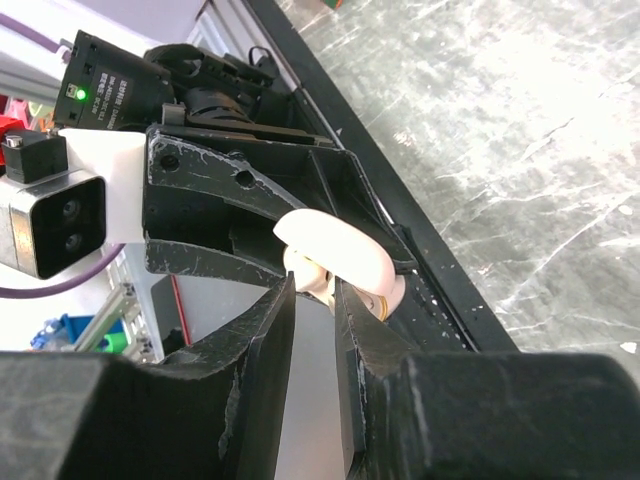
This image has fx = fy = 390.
> depth of the spot at (x=321, y=150)
(in inches)
About 8.0in
> From the camera's point of view, which is nearer: the spot at (x=472, y=94) or the spot at (x=300, y=147)?
The spot at (x=300, y=147)
> I want to know how far the spot at (x=428, y=55) is from the camera. (in inches)
About 16.3in
> Which is at less depth: the spot at (x=152, y=264) or the spot at (x=183, y=88)?
The spot at (x=152, y=264)
> Estimate the camera's range to the spot at (x=41, y=310). (in inches)
About 74.5in
> Using depth, how far is the spot at (x=428, y=55) from the spot at (x=300, y=147)? (in inches)
About 11.4in
